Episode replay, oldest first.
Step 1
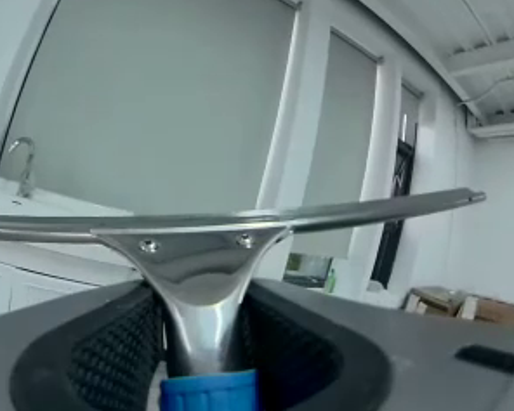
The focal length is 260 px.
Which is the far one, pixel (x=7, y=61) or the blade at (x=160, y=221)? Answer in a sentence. Of pixel (x=7, y=61) and the blade at (x=160, y=221), the more distant from the viewpoint is pixel (x=7, y=61).
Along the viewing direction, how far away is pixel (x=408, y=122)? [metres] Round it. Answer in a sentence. The image puts pixel (x=408, y=122) at a depth of 2.84 metres.
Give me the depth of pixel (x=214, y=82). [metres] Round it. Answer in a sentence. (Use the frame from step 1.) The scene depth at pixel (x=214, y=82) is 1.53 metres.
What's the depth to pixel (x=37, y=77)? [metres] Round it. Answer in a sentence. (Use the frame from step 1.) Pixel (x=37, y=77) sits 0.98 metres from the camera.
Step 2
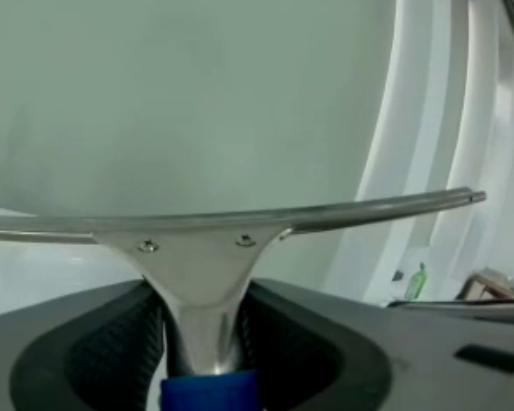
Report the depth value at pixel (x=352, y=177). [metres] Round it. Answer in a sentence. From the viewpoint of this photo, pixel (x=352, y=177) is 1.06 metres away.
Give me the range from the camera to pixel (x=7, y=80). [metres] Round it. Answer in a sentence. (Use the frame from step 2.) The z-distance from the camera to pixel (x=7, y=80) is 0.36 metres.
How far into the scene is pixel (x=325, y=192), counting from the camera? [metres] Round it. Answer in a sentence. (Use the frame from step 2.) The estimated depth of pixel (x=325, y=192) from the camera is 1.01 metres.
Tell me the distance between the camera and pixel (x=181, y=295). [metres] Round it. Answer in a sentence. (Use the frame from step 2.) The range from the camera to pixel (x=181, y=295) is 0.09 metres.
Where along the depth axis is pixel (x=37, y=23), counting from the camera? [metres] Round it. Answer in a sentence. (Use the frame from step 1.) Seen from the camera, pixel (x=37, y=23) lies at a depth of 0.84 metres.
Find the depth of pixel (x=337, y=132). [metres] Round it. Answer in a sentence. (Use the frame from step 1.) The z-distance from the camera to pixel (x=337, y=132) is 2.13 metres.
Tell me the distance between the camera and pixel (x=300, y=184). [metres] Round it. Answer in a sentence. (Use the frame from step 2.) Seen from the camera, pixel (x=300, y=184) lies at a depth of 0.92 metres.
